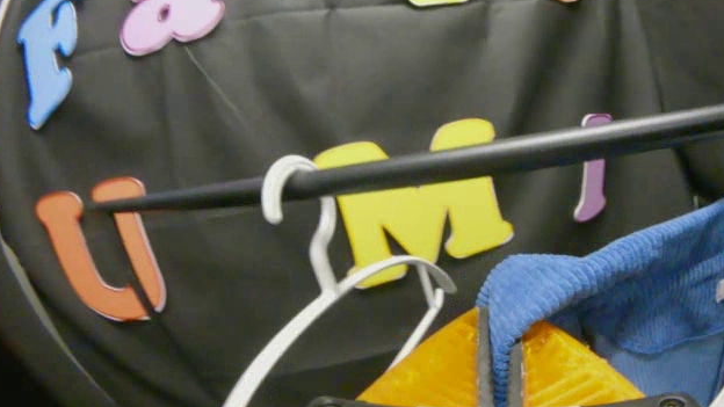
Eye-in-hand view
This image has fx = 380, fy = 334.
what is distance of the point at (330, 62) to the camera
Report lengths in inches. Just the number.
21.9
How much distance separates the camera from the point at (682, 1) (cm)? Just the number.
48.8
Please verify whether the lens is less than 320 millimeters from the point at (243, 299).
Nope.
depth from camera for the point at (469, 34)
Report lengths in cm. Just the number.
58.7
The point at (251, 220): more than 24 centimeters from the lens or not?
Yep.
